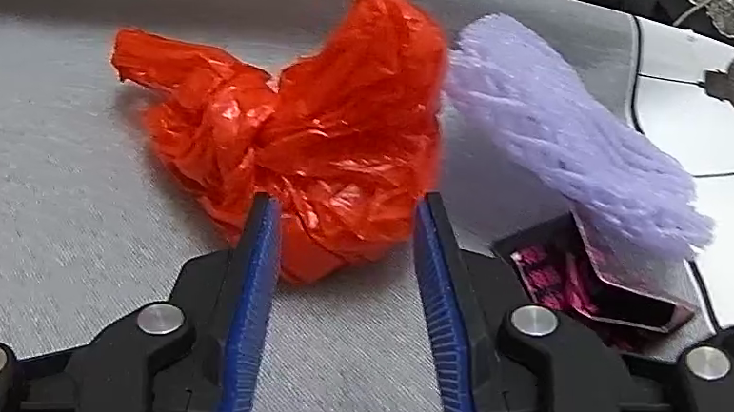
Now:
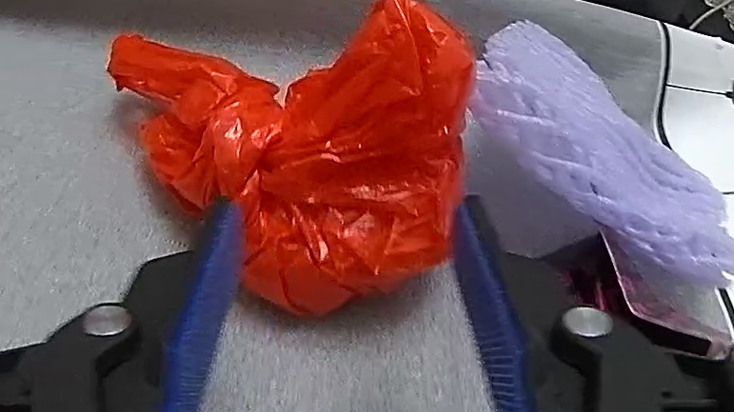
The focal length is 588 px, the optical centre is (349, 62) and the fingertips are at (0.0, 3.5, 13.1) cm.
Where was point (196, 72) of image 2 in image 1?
[195, 61]
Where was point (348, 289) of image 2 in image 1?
[337, 256]
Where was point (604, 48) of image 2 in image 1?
[579, 40]
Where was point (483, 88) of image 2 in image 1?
[456, 71]
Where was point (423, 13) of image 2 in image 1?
[399, 3]
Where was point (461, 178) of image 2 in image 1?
[438, 154]
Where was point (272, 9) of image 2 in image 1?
[266, 6]
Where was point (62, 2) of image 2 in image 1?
[62, 1]
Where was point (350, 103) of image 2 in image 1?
[335, 85]
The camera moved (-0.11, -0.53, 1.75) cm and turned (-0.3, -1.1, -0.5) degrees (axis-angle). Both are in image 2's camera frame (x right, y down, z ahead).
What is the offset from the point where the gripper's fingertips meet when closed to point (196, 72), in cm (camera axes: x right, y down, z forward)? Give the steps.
Same point in image 1: (195, 61)
Lens distortion: too large to triangulate
Estimated depth ≈ 18.5 cm
Right of the camera = (x - centre x) * depth / focal length = (196 - 349) * 18.5 / 588 = -4.8 cm
Down from the camera = (y - centre y) * depth / focal length = (72 - 62) * 18.5 / 588 = 0.3 cm
From the fingertips = (right, down, depth) - fingertips = (-4.8, 0.3, 18.5) - (0.0, 3.5, 13.1) = (-4.8, -3.2, 5.4) cm
Between the fingers? no
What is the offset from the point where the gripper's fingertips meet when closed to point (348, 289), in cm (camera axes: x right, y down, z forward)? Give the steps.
Same point in image 1: (337, 256)
Lens distortion: too large to triangulate
Estimated depth ≈ 16.0 cm
Right of the camera ≈ 0.0 cm
Down from the camera ≈ 6.5 cm
From the fingertips = (right, down, depth) - fingertips = (0.0, 6.5, 16.0) - (0.0, 3.5, 13.1) = (0.0, 3.0, 2.9) cm
Between the fingers? no
